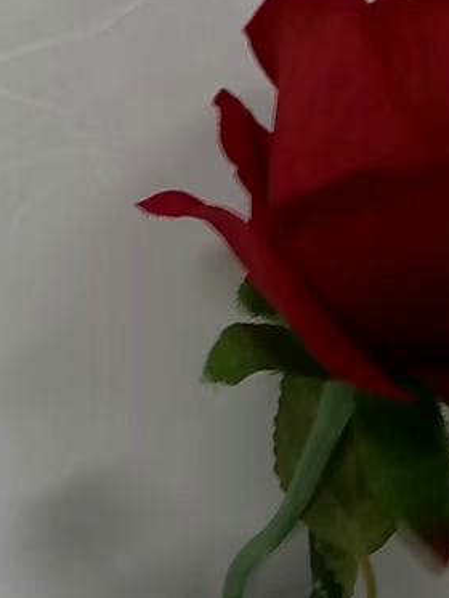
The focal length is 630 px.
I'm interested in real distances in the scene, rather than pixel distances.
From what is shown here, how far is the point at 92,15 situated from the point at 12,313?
69 millimetres

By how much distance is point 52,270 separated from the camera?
141mm

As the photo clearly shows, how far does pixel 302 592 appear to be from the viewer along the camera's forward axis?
154 mm

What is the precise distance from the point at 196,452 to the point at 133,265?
4.5 centimetres

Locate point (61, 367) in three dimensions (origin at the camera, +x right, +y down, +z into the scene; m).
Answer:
(-0.036, 0.015, 0.144)

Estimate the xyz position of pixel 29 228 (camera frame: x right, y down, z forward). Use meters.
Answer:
(-0.043, -0.016, 0.139)

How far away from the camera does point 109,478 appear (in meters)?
0.148

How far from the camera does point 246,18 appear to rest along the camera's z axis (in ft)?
0.453

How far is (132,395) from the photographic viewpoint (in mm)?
146

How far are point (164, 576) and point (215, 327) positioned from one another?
5.8 centimetres

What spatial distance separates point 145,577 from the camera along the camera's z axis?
0.151 metres

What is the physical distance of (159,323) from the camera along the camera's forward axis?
14.5 centimetres

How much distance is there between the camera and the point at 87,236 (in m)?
0.141

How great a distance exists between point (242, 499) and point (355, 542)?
1.23 inches

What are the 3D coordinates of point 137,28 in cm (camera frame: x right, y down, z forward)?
(-2.0, -6.1, 13.6)

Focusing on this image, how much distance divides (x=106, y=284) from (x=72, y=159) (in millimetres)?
29

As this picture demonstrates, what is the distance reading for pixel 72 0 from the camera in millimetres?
134
